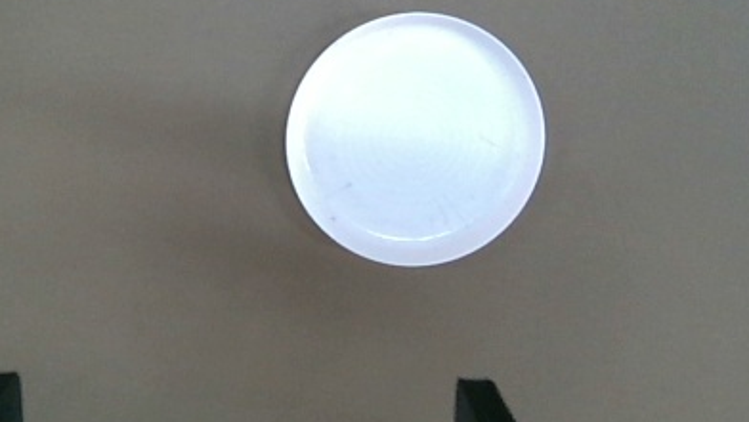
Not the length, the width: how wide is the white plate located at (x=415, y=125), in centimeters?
My estimate is 18.2 cm.
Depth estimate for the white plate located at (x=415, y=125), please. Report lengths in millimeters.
The depth is 537 mm.
